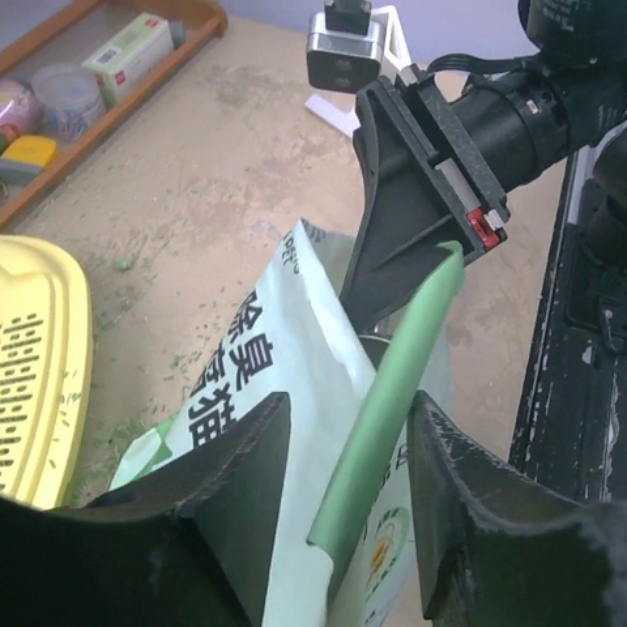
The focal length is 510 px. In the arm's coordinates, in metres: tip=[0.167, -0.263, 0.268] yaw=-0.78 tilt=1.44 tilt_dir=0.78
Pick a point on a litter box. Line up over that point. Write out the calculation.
Litter box: at (20, 404)
Going straight down, the gripper lands at: (345, 557)
Offset right in the picture ≈ -0.196 m
Offset up in the picture ≈ 0.065 m
Picture right, in the arm's axes = (cos(yaw), sin(yaw)) = (cos(-0.78), sin(-0.78)) = (0.711, -0.703)
Picture up, in the arm's axes = (-sin(yaw), cos(yaw)) = (0.703, 0.711)
Move = offset right × picture right + offset up × picture up = -0.196 × (0.711, -0.703) + 0.065 × (0.703, 0.711) = (-0.094, 0.184) m
Goal = tip + move = (0.167, -0.263) + (-0.094, 0.184) = (0.073, -0.079) m
Distance to move = √((-0.094)² + 0.184²) = 0.207 m
Already lined up (within 0.02 m)? 0.207 ≥ 0.02, so no
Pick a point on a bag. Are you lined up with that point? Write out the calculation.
Bag: at (293, 342)
Going straight down, the gripper lands at: (345, 557)
Offset right in the picture ≈ -0.024 m
Offset up in the picture ≈ 0.050 m
Picture right, in the arm's axes = (cos(yaw), sin(yaw)) = (cos(-0.78), sin(-0.78)) = (0.711, -0.703)
Picture up, in the arm's axes = (-sin(yaw), cos(yaw)) = (0.703, 0.711)
Move = offset right × picture right + offset up × picture up = -0.024 × (0.711, -0.703) + 0.050 × (0.703, 0.711) = (0.018, 0.052) m
Goal = tip + move = (0.167, -0.263) + (0.018, 0.052) = (0.185, -0.211) m
Distance to move = √(0.018² + 0.052²) = 0.055 m
Lined up (within 0.02 m)? 0.055 ≥ 0.02, so no
